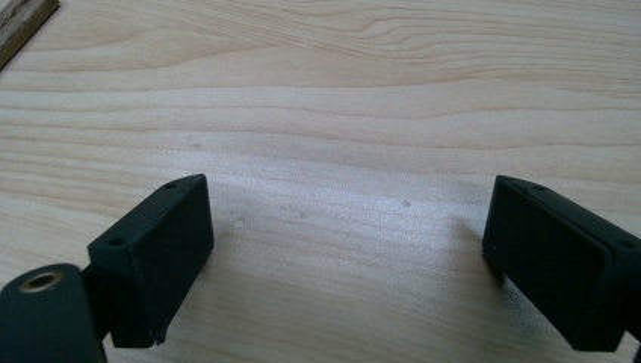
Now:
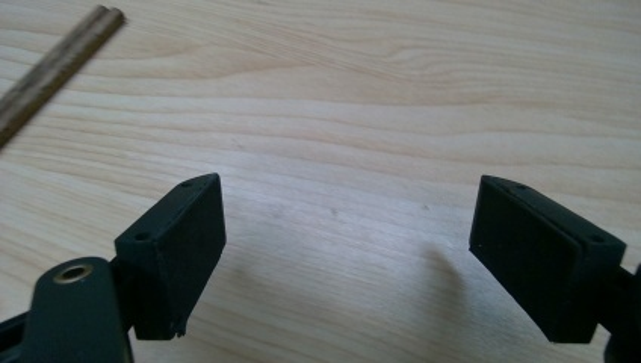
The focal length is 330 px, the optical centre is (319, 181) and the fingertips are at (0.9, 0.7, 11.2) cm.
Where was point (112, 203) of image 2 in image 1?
[48, 221]
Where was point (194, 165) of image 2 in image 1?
[143, 171]
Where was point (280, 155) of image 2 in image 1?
[241, 152]
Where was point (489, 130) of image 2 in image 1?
[475, 110]
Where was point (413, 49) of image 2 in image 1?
[389, 20]
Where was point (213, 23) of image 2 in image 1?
[162, 2]
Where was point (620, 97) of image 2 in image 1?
[620, 63]
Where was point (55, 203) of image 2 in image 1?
out of view
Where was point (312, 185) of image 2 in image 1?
[277, 185]
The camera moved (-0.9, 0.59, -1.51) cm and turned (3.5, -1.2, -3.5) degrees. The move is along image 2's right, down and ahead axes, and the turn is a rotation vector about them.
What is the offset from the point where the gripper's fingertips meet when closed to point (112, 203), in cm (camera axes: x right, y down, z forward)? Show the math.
Match in image 1: (48, 221)
Lens distortion: small
Corrected for the turn = (48, 221) rotated by (-3.5, 1.2, 3.5) degrees = (55, 224)
Disparity in x = 55 − 112 = -57 px
Pixels from centre = 55 − 319 = -264 px
Depth = (focal length × move right − pixels from centre × move ahead) / disparity = (330 × (-0.9) − (-264) × (-1.51)) / (-57) = (-297 − 398.64) / (-57) = -695.64 / (-57) = 12.2 cm
Right of the camera = (x − centre x) × depth / focal length = (112 − 319) × 12.2 / 330 = -7.7 cm
Down from the camera = (y − centre y) × depth / focal length = (203 − 181) × 12.2 / 330 = 0.8 cm
Offset = (right, down, depth) − fingertips = (-7.7, 0.8, 12.2) − (0.9, 0.7, 11.2) = (-8.6, 0.1, 1.0) cm
Between the fingers? no
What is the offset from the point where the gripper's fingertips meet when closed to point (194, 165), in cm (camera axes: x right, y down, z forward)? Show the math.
Match in image 1: (143, 171)
Lens distortion: small
Corrected for the turn = (143, 171) rotated by (-3.5, 1.2, 3.5) degrees = (152, 181)
Disparity in x = 152 − 194 = -42 px
Pixels from centre = 152 − 319 = -167 px
Depth = (focal length × move right − pixels from centre × move ahead) / disparity = (330 × (-0.9) − (-167) × (-1.51)) / (-42) = (-297 − 252.17) / (-42) = -549.17 / (-42) = 13.1 cm
Right of the camera = (x − centre x) × depth / focal length = (194 − 319) × 13.1 / 330 = -5.0 cm
Down from the camera = (y − centre y) × depth / focal length = (165 − 181) × 13.1 / 330 = -0.6 cm
Offset = (right, down, depth) − fingertips = (-5.0, -0.6, 13.1) − (0.9, 0.7, 11.2) = (-5.9, -1.3, 1.9) cm
Between the fingers? no
